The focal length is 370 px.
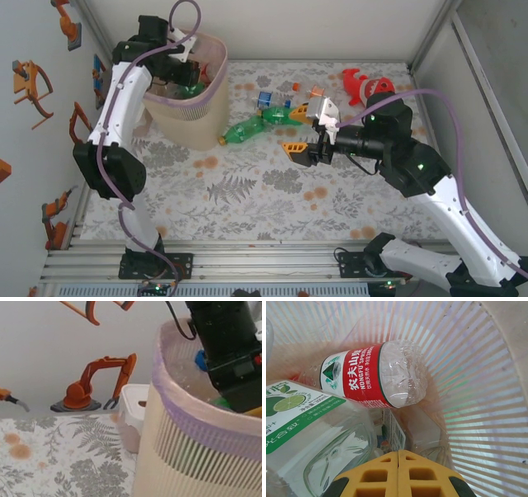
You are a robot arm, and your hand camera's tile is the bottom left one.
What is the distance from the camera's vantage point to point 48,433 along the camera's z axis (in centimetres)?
74.3

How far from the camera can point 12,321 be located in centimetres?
72.4

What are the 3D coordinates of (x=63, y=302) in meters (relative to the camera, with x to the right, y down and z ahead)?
(-0.133, -0.187, 0.736)

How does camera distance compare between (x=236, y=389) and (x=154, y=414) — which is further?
(x=154, y=414)

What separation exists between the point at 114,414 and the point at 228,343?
0.482 m

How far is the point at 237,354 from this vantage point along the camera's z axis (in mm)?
386

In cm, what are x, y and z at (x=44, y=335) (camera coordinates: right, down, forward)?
(-17.6, -12.9, 76.5)

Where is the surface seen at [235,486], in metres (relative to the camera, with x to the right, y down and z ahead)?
(0.115, 0.099, 0.417)

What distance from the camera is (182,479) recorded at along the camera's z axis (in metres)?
0.432

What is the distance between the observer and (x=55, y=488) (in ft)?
2.052

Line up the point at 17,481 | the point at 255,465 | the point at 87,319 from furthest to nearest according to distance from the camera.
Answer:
the point at 87,319 > the point at 17,481 > the point at 255,465

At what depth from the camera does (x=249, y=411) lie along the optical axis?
0.420 m

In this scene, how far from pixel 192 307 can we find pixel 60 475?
1.315ft

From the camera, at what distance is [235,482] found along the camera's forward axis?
1.356 feet

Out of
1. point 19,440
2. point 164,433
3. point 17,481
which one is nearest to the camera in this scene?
point 164,433

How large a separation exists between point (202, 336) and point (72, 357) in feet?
1.535

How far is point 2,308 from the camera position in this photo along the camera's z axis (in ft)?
2.307

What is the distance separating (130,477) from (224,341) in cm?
37.3

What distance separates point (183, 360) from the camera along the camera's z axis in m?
0.499

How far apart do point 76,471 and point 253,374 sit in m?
0.388

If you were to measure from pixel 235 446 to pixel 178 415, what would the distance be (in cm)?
6.5

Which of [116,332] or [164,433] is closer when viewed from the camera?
[164,433]

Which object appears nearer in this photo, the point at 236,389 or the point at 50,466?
the point at 236,389
